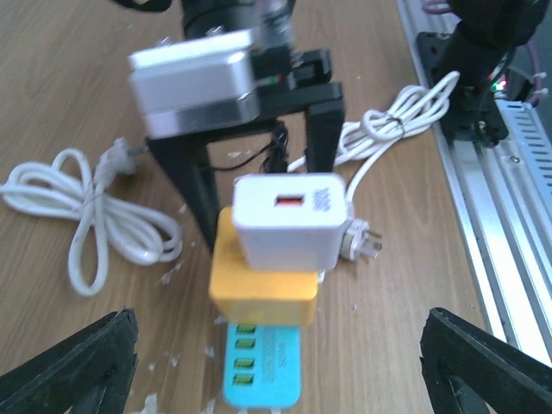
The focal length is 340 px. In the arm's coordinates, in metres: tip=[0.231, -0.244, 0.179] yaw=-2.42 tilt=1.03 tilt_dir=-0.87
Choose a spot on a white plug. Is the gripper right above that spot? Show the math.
White plug: at (289, 220)
Where the gripper would land: (268, 386)
Offset right in the picture ~ 0.007 m
Offset up in the picture ~ 0.053 m
Picture right, in the arm's axes = (cos(yaw), sin(yaw)) = (cos(-2.42), sin(-2.42)) = (-0.751, -0.661)
Picture up, in the arm's axes = (-sin(yaw), cos(yaw)) = (0.661, -0.751)
Move = offset right * picture right + offset up * picture up = 0.007 * (-0.751, -0.661) + 0.053 * (0.661, -0.751) = (0.030, -0.044) m
Goal = tip + move = (0.231, -0.244) + (0.030, -0.044) = (0.261, -0.288) m
Distance to move = sqrt(0.030**2 + (-0.044)**2) = 0.053 m
Lined up (within 0.02 m)? 0.053 >= 0.02, so no
